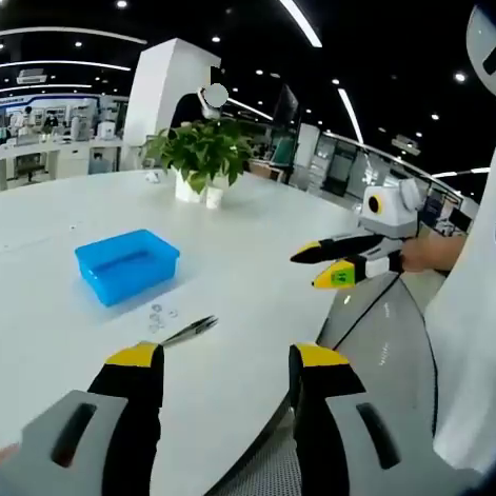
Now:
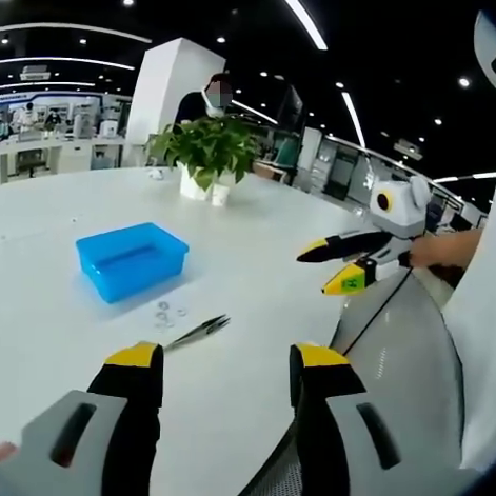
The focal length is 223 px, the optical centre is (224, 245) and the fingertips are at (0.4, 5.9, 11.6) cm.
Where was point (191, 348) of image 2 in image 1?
[181, 347]
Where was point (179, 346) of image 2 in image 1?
[169, 345]
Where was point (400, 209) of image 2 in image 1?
[391, 211]
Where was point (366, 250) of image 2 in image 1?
[358, 251]
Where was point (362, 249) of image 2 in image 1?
[354, 251]
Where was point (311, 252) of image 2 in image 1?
[304, 252]
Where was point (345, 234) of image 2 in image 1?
[338, 237]
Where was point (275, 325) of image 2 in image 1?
[267, 325]
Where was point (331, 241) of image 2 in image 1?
[324, 244]
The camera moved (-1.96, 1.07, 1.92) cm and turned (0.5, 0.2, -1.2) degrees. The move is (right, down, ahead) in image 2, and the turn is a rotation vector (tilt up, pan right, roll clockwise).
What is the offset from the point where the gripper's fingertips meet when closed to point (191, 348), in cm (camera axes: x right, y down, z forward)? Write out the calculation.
Match in image 1: (181, 347)
Lens distortion: too large to triangulate
Depth by eye ≈ 25.8 cm
Right of the camera ≈ -4.2 cm
Down from the camera ≈ 13.0 cm
From the fingertips = (right, down, depth) - fingertips = (-4.2, 13.0, 25.8) - (0.4, 5.9, 11.6) = (-4.6, 7.1, 14.2) cm
Would closing now pinch that exact spot? no
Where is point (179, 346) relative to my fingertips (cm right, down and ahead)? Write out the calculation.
Match in image 1: (169, 345)
Lens distortion: too large to triangulate
Depth by eye ≈ 25.5 cm
Right of the camera ≈ -5.7 cm
Down from the camera ≈ 12.7 cm
From the fingertips = (right, down, depth) - fingertips = (-5.7, 12.7, 25.5) - (0.4, 5.9, 11.6) = (-6.1, 6.8, 13.9) cm
Would closing now pinch that exact spot? no
